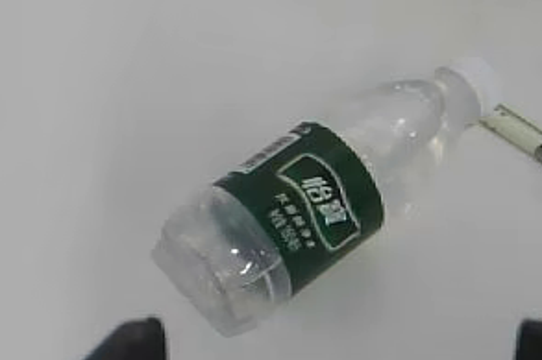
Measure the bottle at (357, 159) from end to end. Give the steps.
Physical size ≈ 17.6 cm
Endpoints: (183, 292), (485, 64)
Apparent size = sqrt((485 - 183)^2 + (292 - 64)^2) = 378 px
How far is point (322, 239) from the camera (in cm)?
37.0
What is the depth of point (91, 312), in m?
0.397
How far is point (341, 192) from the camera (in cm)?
37.5
